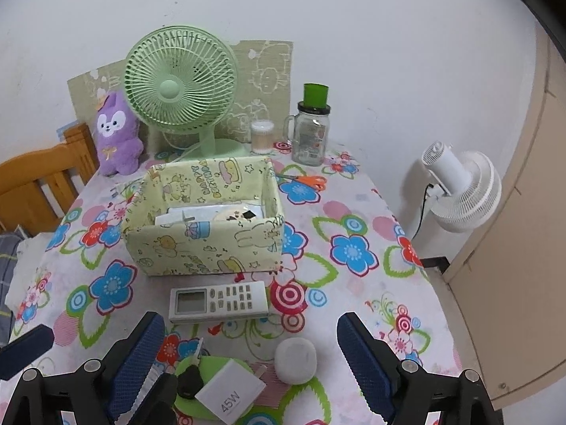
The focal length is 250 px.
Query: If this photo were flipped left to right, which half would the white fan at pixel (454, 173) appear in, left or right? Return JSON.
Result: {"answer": "left"}
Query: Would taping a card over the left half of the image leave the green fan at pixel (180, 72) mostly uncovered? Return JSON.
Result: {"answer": "no"}
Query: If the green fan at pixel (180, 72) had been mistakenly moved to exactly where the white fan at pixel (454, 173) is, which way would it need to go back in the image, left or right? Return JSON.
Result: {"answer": "left"}
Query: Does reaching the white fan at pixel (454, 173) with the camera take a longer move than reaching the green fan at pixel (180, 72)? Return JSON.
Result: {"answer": "yes"}
